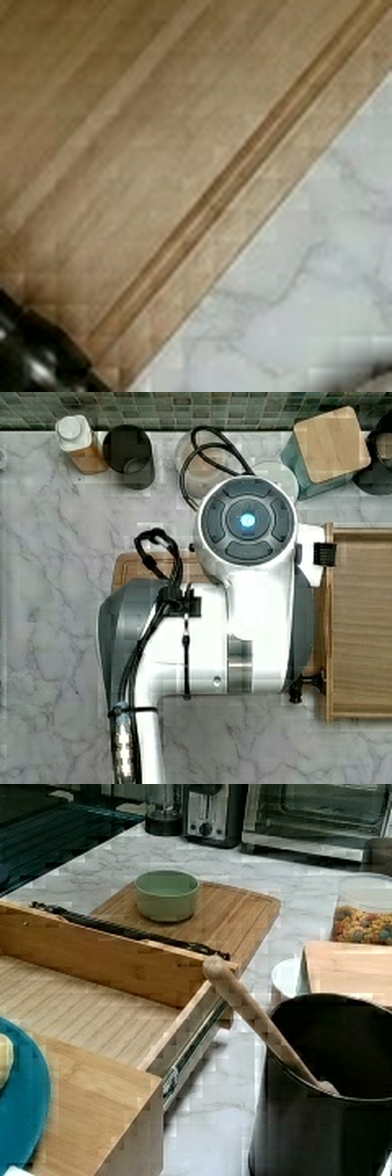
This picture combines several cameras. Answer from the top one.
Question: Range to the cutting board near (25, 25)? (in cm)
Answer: 46.7

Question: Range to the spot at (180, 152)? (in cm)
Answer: 47.2

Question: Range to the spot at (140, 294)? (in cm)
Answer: 47.7

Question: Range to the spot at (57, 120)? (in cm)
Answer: 46.9

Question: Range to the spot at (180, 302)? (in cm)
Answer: 47.9

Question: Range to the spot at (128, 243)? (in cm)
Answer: 47.5

